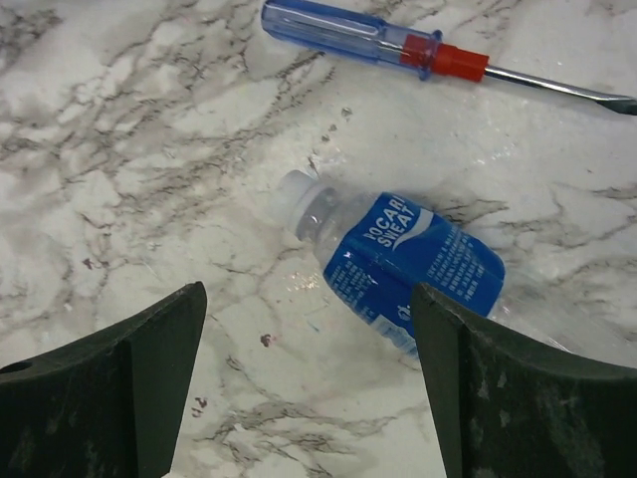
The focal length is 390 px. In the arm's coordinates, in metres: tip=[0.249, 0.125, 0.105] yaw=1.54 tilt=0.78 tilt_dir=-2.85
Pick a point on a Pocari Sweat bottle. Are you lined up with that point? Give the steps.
Pocari Sweat bottle: at (381, 244)
Where the gripper would land if lowered vertically: (331, 274)
Offset right in the picture: about 0.023 m
Offset up in the picture: about 0.015 m
Picture right, in the arm's axes = (cos(yaw), sin(yaw)) = (cos(1.54), sin(1.54)) = (0.031, 1.000)
Picture up, in the arm's axes = (-sin(yaw), cos(yaw)) = (-1.000, 0.031)
Move = offset right * picture right + offset up * picture up = 0.023 * (0.031, 1.000) + 0.015 * (-1.000, 0.031) = (-0.014, 0.023) m
New position = tip + move = (0.249, 0.125) + (-0.014, 0.023) = (0.235, 0.148) m
Distance to move = sqrt((-0.014)^2 + 0.023^2) = 0.027 m
Lined up (within 0.02 m)? 0.027 >= 0.02, so no
